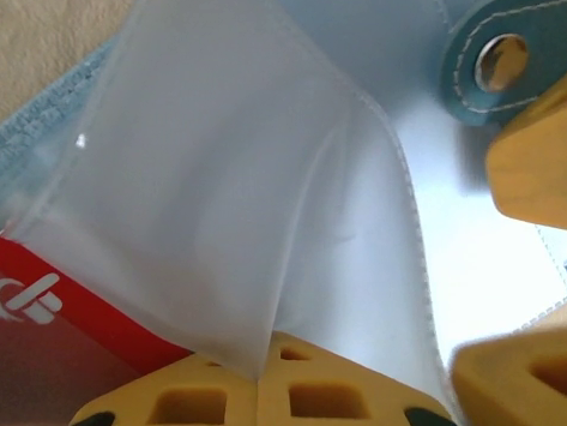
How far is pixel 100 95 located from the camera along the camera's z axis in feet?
0.210

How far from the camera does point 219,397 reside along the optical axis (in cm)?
7.3

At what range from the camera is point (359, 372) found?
7.7cm

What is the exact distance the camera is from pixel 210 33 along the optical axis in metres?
0.066

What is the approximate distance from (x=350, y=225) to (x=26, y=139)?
0.184ft

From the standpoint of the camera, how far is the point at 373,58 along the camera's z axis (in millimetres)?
82

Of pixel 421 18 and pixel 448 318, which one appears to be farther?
pixel 448 318

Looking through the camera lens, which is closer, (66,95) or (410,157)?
(66,95)

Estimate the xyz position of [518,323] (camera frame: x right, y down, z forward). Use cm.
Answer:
(6.3, 3.0, 13.2)

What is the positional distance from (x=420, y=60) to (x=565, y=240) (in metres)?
0.071

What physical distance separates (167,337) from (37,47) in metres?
0.048

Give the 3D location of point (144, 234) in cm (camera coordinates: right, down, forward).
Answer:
(-2.1, 0.3, 6.9)

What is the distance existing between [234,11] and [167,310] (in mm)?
47

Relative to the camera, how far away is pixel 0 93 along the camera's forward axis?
62 mm

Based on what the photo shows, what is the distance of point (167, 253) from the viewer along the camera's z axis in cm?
7.2

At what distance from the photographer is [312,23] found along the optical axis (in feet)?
0.245

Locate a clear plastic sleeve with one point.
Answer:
(221,162)
